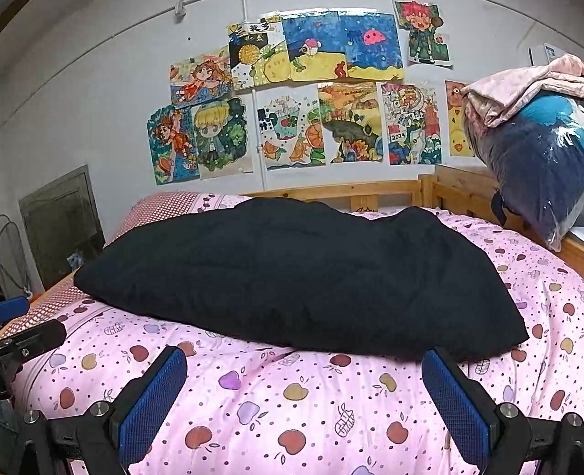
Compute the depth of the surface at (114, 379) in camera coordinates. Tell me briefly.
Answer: 17.5 centimetres.
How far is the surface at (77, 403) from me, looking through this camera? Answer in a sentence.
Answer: It's about 14.7 centimetres away.
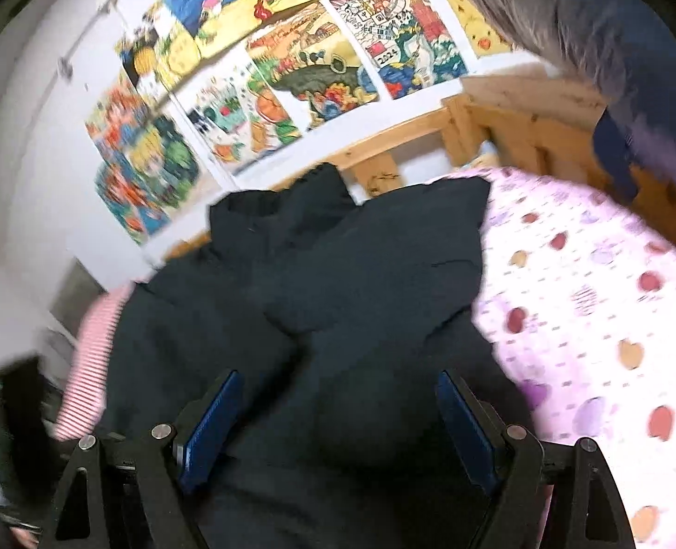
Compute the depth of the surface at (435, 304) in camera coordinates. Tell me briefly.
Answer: 16.3 centimetres.
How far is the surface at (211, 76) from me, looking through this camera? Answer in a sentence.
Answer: It's about 63.9 centimetres away.
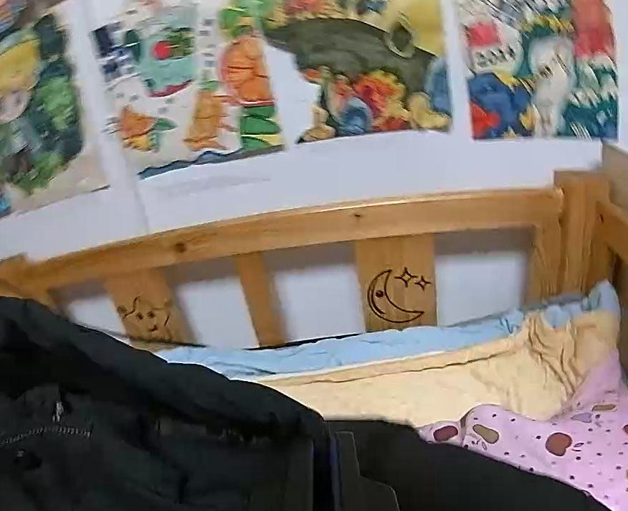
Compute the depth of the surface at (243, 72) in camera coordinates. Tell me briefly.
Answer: 61.5 centimetres.
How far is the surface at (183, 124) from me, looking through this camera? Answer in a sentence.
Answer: It's about 65.8 centimetres away.
